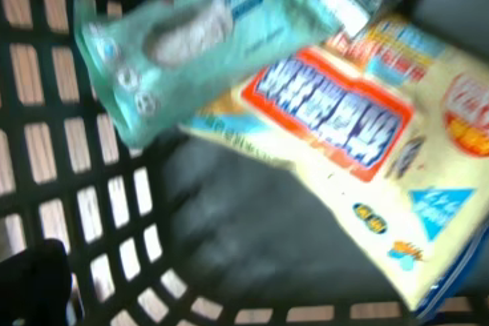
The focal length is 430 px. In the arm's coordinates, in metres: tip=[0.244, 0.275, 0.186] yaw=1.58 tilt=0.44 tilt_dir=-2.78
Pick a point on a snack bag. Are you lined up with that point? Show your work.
Snack bag: pixel (400, 125)
Where the gripper would land: (314, 169)
Offset right in the image ~ 0.040 m
Offset up in the image ~ 0.023 m
Image right, in the arm's axes = (cos(yaw), sin(yaw)) = (cos(1.58), sin(1.58)) = (-0.009, 1.000)
Image up, in the arm's axes = (-sin(yaw), cos(yaw)) = (-1.000, -0.009)
Move = offset right * image right + offset up * image up = 0.040 * (-0.009, 1.000) + 0.023 * (-1.000, -0.009) = (-0.023, 0.040) m
New position = tip + move = (0.244, 0.275) + (-0.023, 0.040) = (0.221, 0.315) m
Distance to move = sqrt((-0.023)**2 + 0.040**2) = 0.046 m
Lined up (within 0.02 m)? 0.046 >= 0.02, so no
